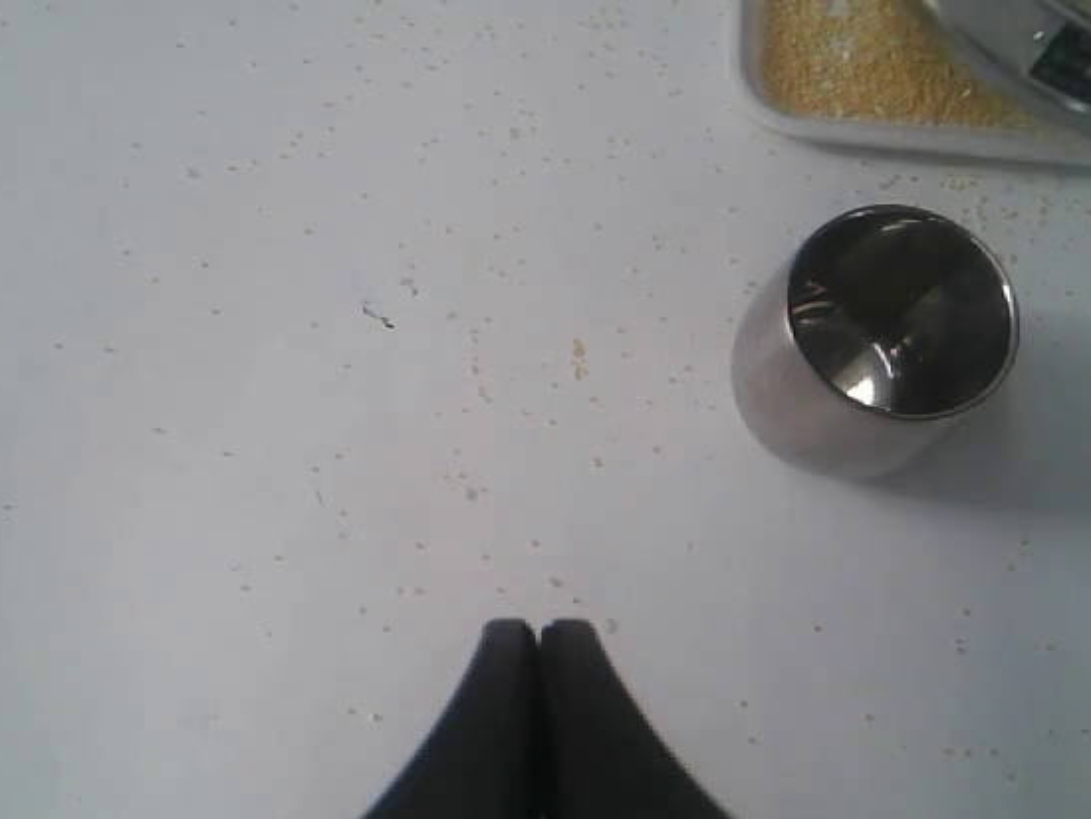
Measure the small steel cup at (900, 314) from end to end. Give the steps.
True size ≈ 8.7 cm
Endpoints: (768, 447), (977, 238)
Size in pixels = sqrt((977 - 768)^2 + (447 - 238)^2) = 296 px
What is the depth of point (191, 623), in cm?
31.5
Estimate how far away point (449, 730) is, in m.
0.089
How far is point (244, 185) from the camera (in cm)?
36.5
